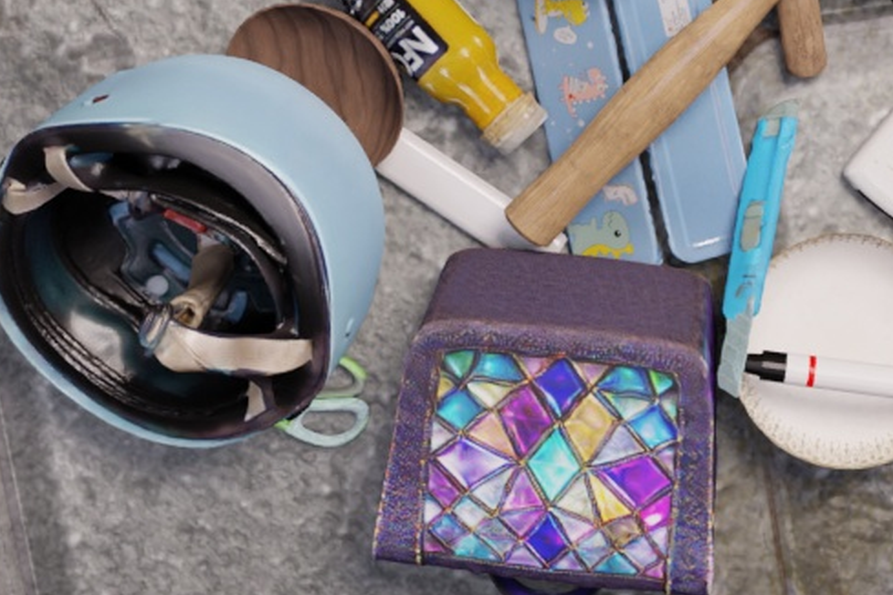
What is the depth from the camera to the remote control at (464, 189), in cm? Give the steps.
Edge pixels: (391, 150), (534, 247)
Actual span across the line of sight ≈ 11.0 cm
Span in pixels = √((534 - 391)² + (247 - 150)²) = 173 px
Focal length ≈ 1680 px
Depth = focal length · actual span / span in pixels = 1680 · 11.0 / 173 = 106.8 cm
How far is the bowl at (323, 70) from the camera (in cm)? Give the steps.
Edge pixels: (243, 21), (398, 139)
Actual span across the line of sight ≈ 12.1 cm
Span in pixels = √((398 - 243)² + (139 - 21)²) = 195 px
Depth = focal length · actual span / span in pixels = 1680 · 12.1 / 195 = 104.2 cm
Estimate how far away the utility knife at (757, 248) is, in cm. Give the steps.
Edge pixels: (780, 103), (721, 390)
Actual span across the line of sight ≈ 17.6 cm
Span in pixels = √((780 - 721)² + (390 - 103)²) = 293 px
Depth = focal length · actual span / span in pixels = 1680 · 17.6 / 293 = 100.9 cm
